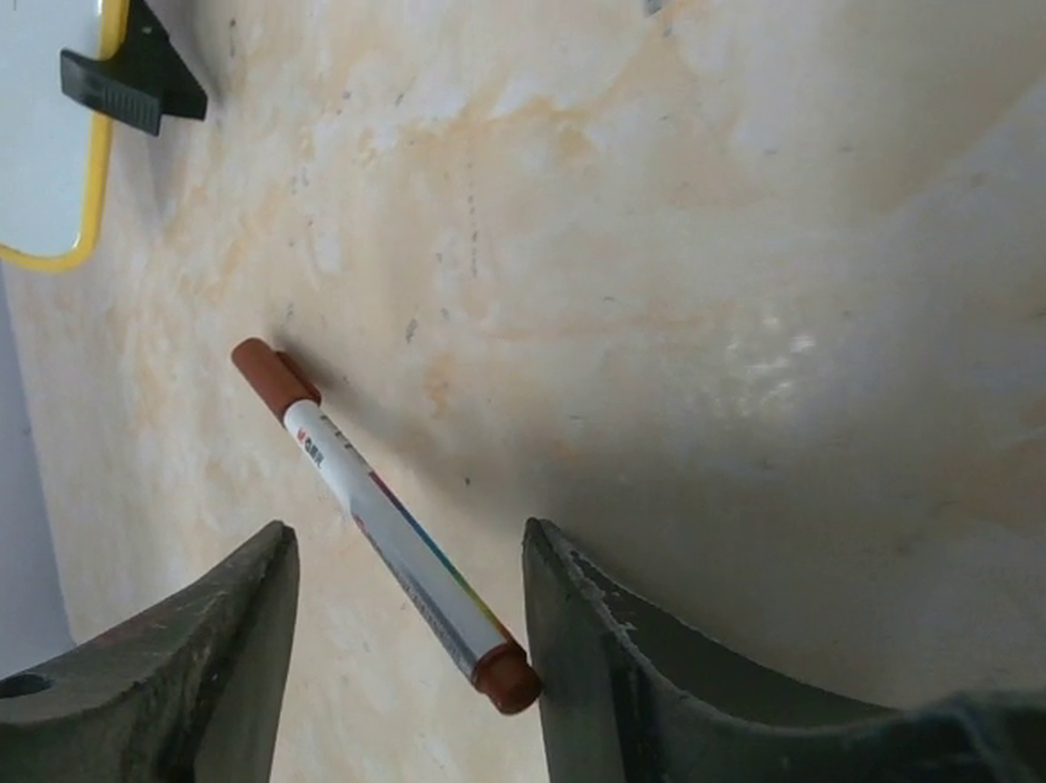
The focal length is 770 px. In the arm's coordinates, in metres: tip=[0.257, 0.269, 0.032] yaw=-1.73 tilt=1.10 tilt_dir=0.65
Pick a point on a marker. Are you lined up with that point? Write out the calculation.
Marker: at (482, 648)
Going straight down, the gripper lands at: (414, 535)
Offset right in the image ≈ 0.022 m
Offset up in the image ≈ -0.014 m
Image right, in the arm's axes = (cos(yaw), sin(yaw)) = (cos(-1.73), sin(-1.73)) = (-0.159, -0.987)
Image up, in the arm's axes = (-sin(yaw), cos(yaw)) = (0.987, -0.159)
Move = offset right × image right + offset up × image up = 0.022 × (-0.159, -0.987) + (-0.014) × (0.987, -0.159) = (-0.017, -0.019) m
Goal = tip + move = (0.257, 0.269) + (-0.017, -0.019) = (0.240, 0.250) m
Distance to move = √((-0.017)² + (-0.019)²) = 0.025 m
Lined up (within 0.02 m)? 0.025 ≥ 0.02, so no
